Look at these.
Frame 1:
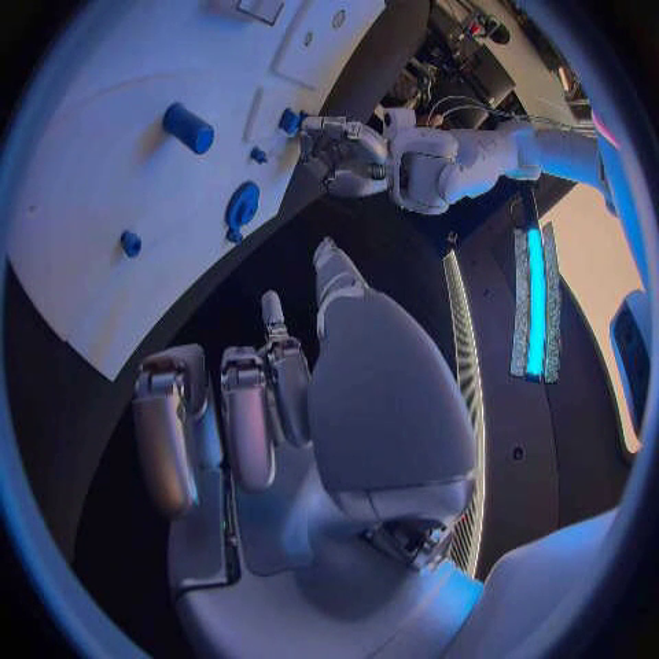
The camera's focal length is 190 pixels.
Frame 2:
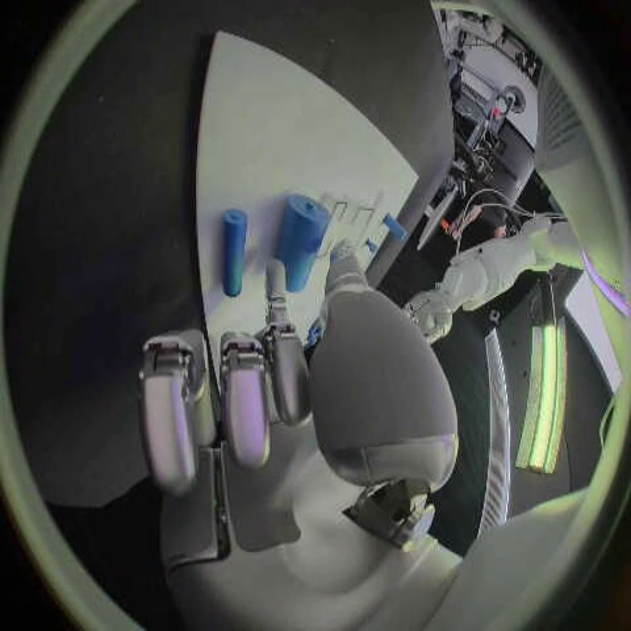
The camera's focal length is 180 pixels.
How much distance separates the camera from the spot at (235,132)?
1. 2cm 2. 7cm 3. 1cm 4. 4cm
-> 2. 7cm
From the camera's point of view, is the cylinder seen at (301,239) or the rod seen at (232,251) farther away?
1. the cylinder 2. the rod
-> 1. the cylinder
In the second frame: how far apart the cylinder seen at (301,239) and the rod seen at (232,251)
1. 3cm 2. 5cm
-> 2. 5cm
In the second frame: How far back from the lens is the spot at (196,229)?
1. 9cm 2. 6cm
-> 1. 9cm
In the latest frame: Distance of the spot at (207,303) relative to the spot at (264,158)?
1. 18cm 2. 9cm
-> 2. 9cm
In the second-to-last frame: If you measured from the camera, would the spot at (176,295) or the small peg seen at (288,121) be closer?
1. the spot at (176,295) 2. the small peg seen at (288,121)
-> 2. the small peg seen at (288,121)
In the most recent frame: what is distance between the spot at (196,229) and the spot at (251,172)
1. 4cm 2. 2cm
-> 1. 4cm
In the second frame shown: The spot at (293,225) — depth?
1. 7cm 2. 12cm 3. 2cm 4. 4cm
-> 2. 12cm
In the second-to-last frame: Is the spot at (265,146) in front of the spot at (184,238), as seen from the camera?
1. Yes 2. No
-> 2. No
